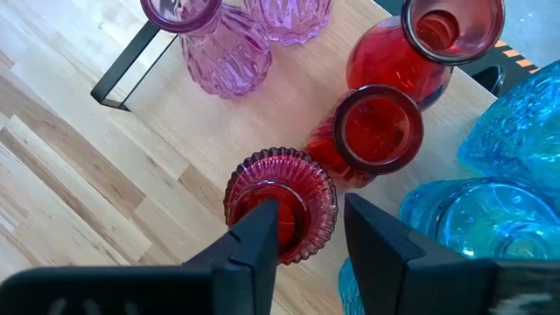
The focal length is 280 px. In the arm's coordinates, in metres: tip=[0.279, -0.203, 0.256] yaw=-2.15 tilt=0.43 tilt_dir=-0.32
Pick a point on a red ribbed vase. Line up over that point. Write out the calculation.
Red ribbed vase: pixel (280, 189)
Where the gripper would land: (317, 183)
Gap right in the image ≈ -0.012 m
Gap up in the image ≈ 0.006 m, after correcting for the viewing angle (in raw pixels, the point is below the landing spot)
Image right, in the arm's axes = (cos(yaw), sin(yaw)) = (cos(-2.15), sin(-2.15)) = (-0.547, -0.837)
Image up, in the arm's axes = (-sin(yaw), cos(yaw)) = (0.837, -0.547)
Move = gap right × image right + gap up × image up = -0.012 × (-0.547, -0.837) + 0.006 × (0.837, -0.547) = (0.012, 0.007) m
Target = tip + move = (0.279, -0.203) + (0.012, 0.007) = (0.291, -0.196) m
Distance to move = √(0.012² + 0.007²) = 0.014 m
Lined up before the move (within 0.02 m)? 0.014 < 0.02, so yes
